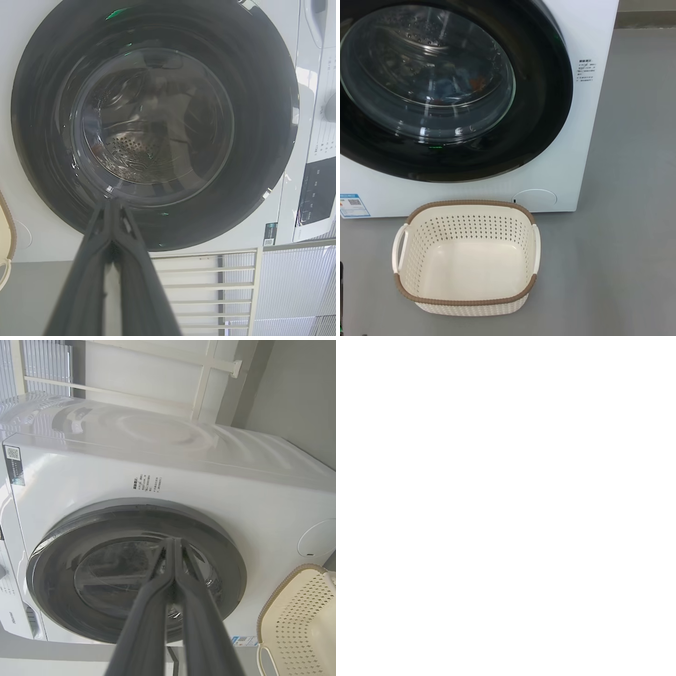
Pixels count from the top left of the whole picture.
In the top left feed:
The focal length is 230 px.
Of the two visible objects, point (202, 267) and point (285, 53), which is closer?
point (285, 53)

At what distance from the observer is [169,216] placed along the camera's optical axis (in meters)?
0.461

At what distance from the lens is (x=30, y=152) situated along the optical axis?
359 millimetres

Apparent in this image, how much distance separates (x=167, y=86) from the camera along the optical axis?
1.287 ft

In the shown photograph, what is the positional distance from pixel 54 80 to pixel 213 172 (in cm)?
31.6

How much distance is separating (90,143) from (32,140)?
0.108 metres

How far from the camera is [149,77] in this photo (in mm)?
380

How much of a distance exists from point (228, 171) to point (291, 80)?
0.164m

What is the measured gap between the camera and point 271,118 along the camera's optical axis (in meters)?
0.374

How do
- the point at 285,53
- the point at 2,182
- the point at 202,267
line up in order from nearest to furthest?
the point at 285,53
the point at 2,182
the point at 202,267

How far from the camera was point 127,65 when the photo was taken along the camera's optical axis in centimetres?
36.2

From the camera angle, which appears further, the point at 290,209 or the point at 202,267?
the point at 202,267

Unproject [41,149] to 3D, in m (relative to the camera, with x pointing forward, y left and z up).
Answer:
(0.362, 0.220, 0.032)

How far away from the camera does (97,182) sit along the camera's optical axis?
451 millimetres

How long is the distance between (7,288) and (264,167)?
2.192 ft

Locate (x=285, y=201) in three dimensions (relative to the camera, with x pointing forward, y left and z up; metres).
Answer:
(0.490, -0.220, -0.064)

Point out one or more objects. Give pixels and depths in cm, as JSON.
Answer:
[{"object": "dark panel", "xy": [321, 189], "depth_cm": 49.0}]

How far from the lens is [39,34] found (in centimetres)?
28.7
